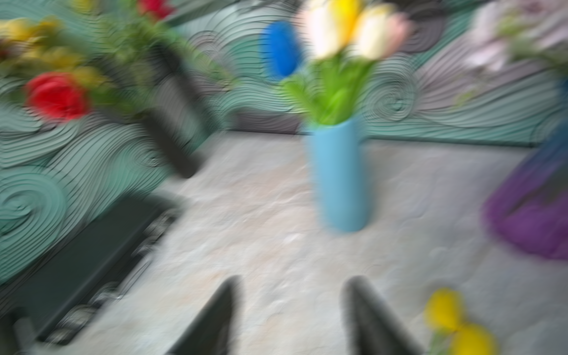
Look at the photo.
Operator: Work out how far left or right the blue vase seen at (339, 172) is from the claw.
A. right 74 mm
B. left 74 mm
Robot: A.
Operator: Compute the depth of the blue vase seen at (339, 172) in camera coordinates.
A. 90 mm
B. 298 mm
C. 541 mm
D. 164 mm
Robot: B.
